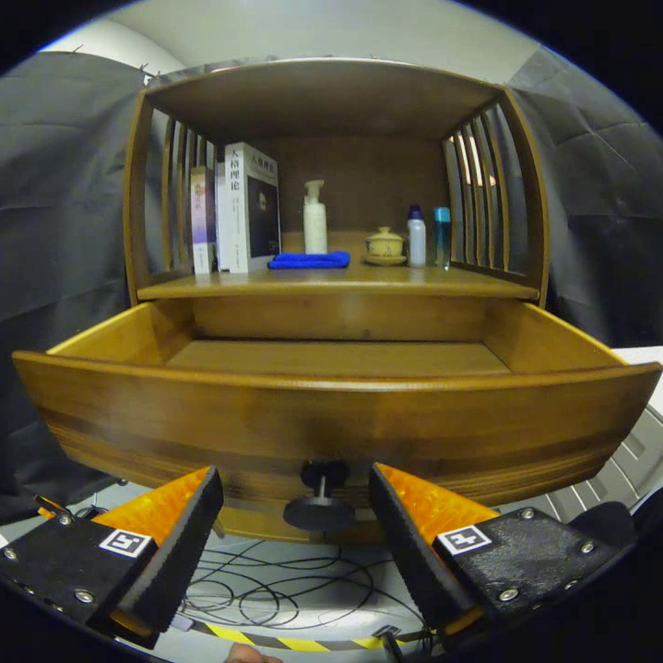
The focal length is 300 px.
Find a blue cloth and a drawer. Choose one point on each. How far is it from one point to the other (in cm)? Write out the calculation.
Blue cloth: pixel (290, 261), depth ≈ 50.6 cm
Drawer: pixel (454, 388), depth ≈ 13.1 cm
Difference across the image ≈ 20.7 cm
Depth difference = 50.6 - 13.1 = 37.5 cm
Distance = √(difference across the image² + depth difference²) = √(20.7² + 37.5²) = 42.8 cm
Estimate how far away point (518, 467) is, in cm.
14.8
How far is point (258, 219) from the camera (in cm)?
47.8
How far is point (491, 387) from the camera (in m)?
0.128
